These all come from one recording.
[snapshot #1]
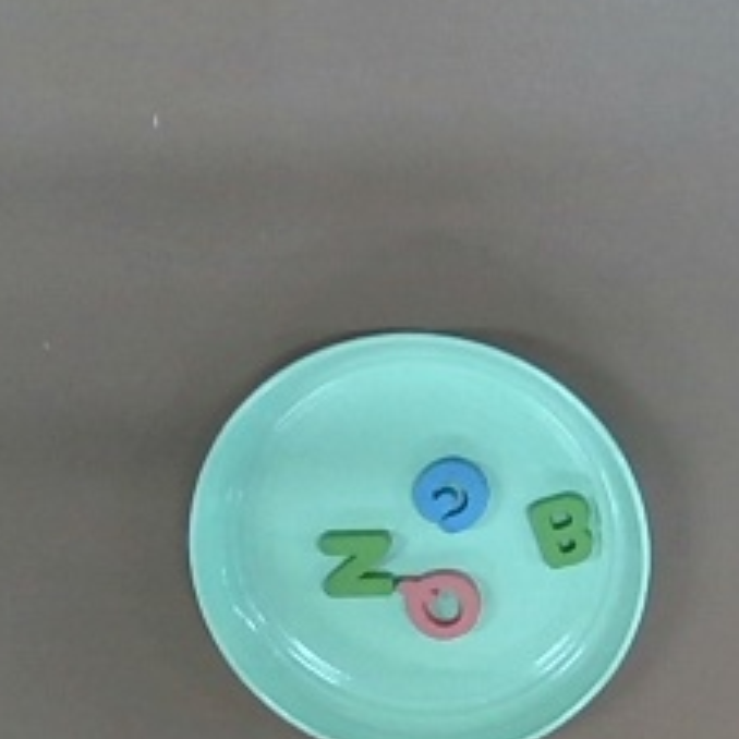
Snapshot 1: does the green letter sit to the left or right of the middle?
right
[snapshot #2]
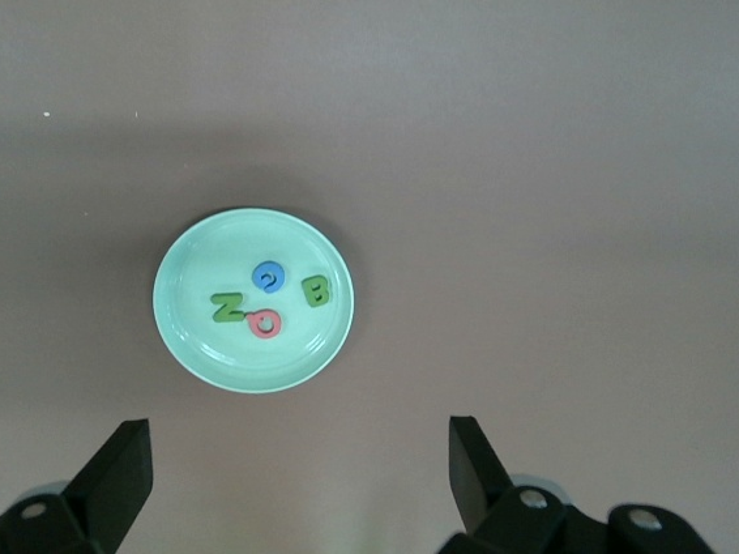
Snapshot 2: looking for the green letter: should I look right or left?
left
